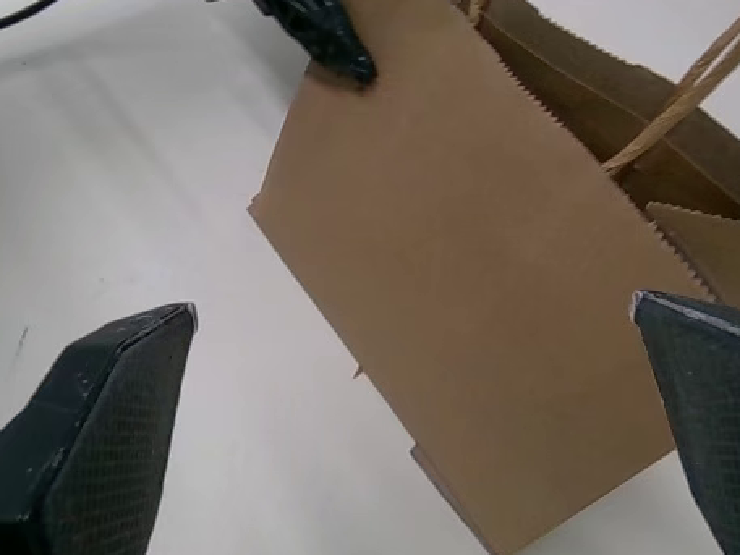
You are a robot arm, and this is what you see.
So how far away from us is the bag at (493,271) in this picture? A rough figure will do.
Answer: roughly 22 cm
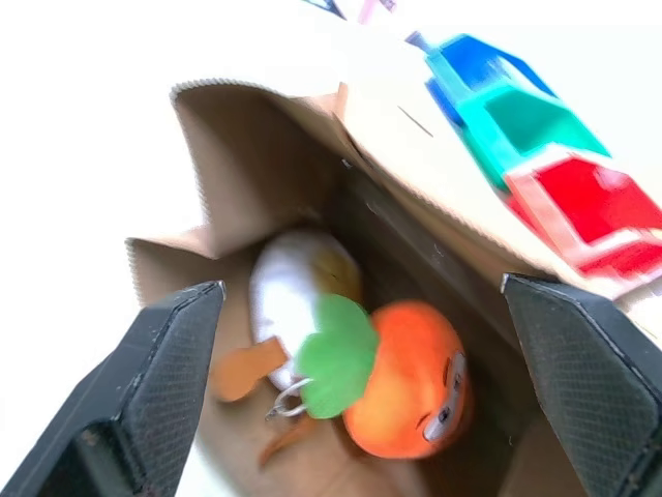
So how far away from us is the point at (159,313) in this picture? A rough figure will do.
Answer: roughly 8 cm
